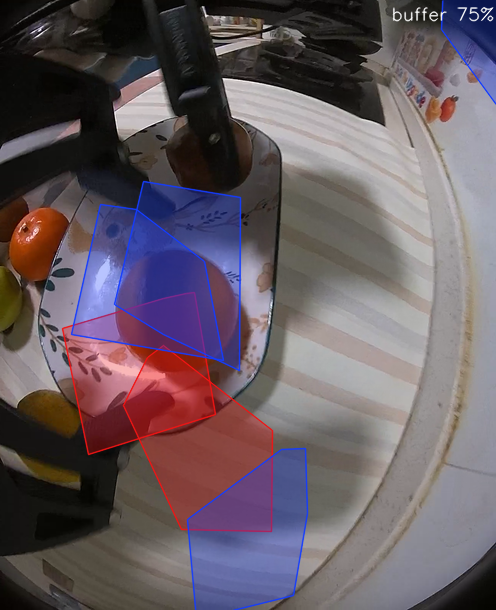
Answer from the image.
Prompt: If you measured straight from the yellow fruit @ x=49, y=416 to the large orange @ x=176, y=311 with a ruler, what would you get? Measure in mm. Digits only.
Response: 99

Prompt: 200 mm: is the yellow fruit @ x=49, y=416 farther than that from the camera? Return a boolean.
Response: False

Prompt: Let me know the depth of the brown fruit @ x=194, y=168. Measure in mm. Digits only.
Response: 135

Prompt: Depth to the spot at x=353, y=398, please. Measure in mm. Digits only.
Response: 144

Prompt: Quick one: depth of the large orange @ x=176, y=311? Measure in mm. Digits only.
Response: 100

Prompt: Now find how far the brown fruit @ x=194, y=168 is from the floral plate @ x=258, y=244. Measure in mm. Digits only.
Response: 68

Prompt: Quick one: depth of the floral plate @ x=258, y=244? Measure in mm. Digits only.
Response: 152

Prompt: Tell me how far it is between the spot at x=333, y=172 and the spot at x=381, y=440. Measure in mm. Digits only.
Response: 254

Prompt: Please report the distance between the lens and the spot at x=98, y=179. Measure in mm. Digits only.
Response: 67

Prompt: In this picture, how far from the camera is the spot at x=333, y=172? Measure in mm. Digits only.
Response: 204

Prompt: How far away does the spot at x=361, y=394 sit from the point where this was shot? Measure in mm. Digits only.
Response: 144

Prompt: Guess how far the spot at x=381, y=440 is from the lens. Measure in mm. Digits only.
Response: 133

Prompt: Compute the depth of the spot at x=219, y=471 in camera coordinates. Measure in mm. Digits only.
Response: 128

